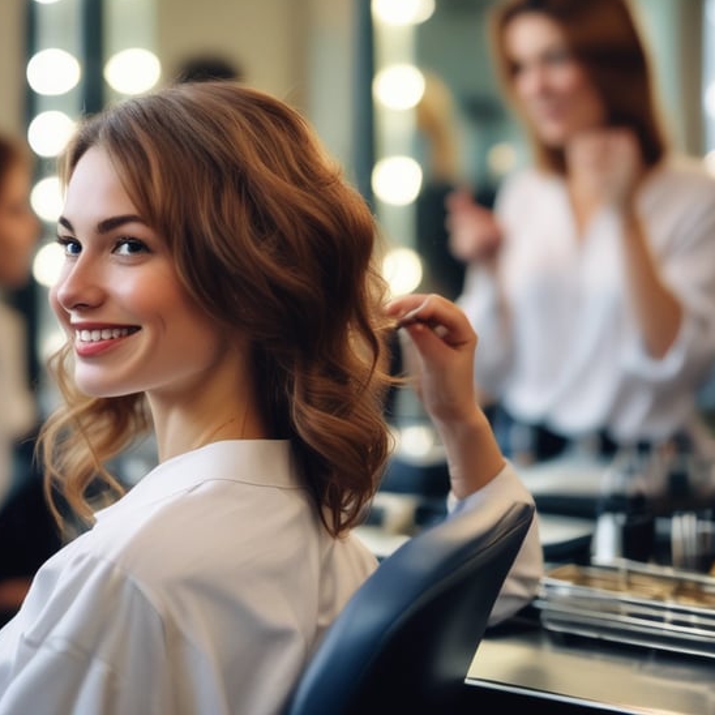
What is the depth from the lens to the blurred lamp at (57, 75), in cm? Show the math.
Edges: (25, 71), (81, 71)
Actual size across the view ≈ 13.2 cm
Apparent size = 81 − 25 = 56 px
Focal length ≈ 1320 px
Distance from the camera = focal length × actual size / apparent size = 1320 × 13.2 / 56 = 311.1 cm
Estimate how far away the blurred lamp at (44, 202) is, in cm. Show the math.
Edges: (47, 176), (47, 223)
Actual size across the view ≈ 11.1 cm
Apparent size = 223 − 176 = 47 px
Distance from the camera = focal length × actual size / apparent size = 1320 × 11.1 / 47 = 311.7 cm
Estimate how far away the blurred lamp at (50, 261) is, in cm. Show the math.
Edges: (55, 241), (40, 285)
Actual size across the view ≈ 11.2 cm
Apparent size = √((55 − 40)² + (285 − 241)²) = 46 px
Distance from the camera = focal length × actual size / apparent size = 1320 × 11.2 / 46 = 321.4 cm
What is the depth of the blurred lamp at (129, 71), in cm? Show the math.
Edges: (104, 71), (161, 71)
Actual size across the view ≈ 14.3 cm
Apparent size = 161 − 104 = 57 px
Distance from the camera = focal length × actual size / apparent size = 1320 × 14.3 / 57 = 331.2 cm
